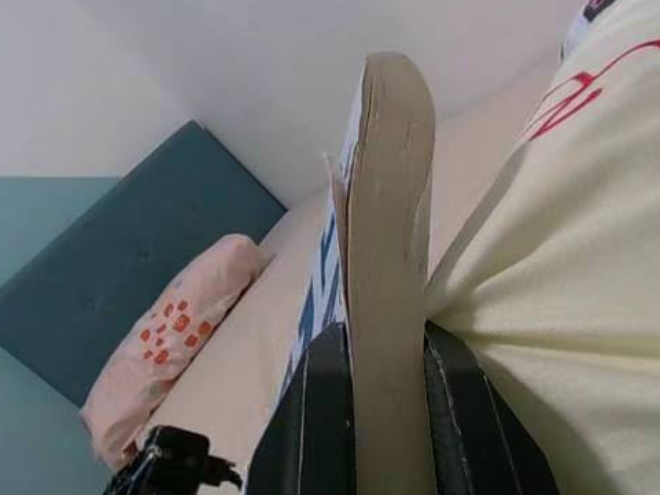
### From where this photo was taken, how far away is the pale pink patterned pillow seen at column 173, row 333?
It's about 116.8 centimetres away.

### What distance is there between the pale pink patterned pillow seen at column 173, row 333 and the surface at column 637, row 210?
Best guess: 114.2 centimetres.

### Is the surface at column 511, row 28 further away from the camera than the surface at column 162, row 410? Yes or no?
no

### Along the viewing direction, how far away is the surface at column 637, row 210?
The camera is 11.2 centimetres from the surface at column 637, row 210.

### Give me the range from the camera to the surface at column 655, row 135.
I'd say 12.8 centimetres.

